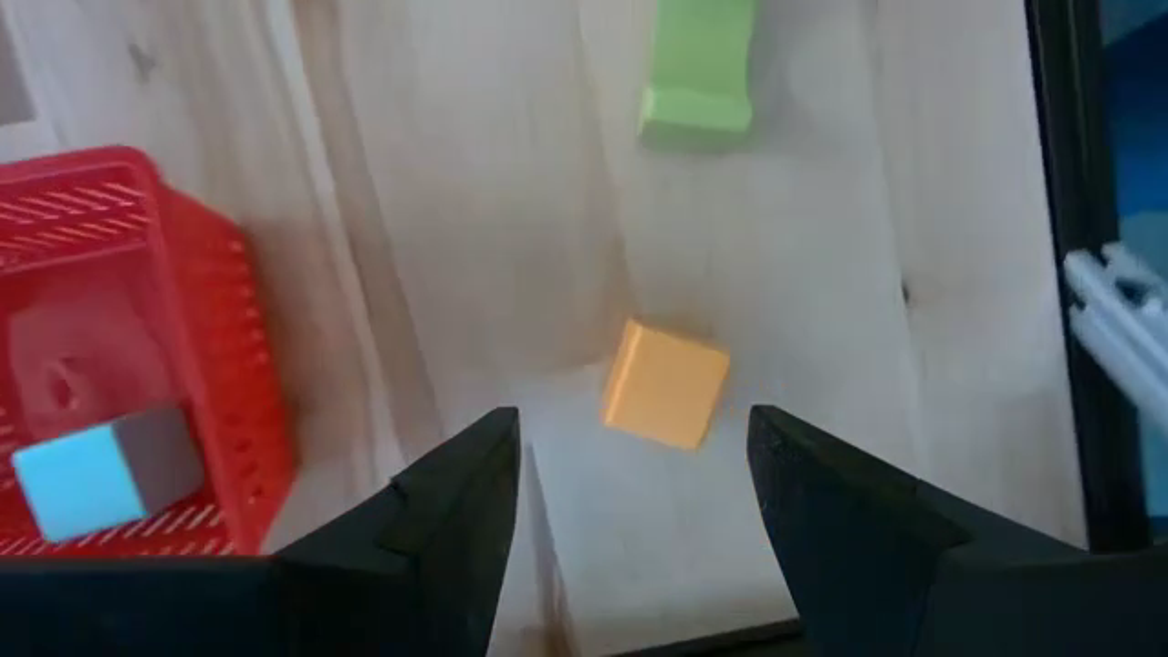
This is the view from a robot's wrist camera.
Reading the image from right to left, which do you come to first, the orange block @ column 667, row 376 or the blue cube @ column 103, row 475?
the orange block
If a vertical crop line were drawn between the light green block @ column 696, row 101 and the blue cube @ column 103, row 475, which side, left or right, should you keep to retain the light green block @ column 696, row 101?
right
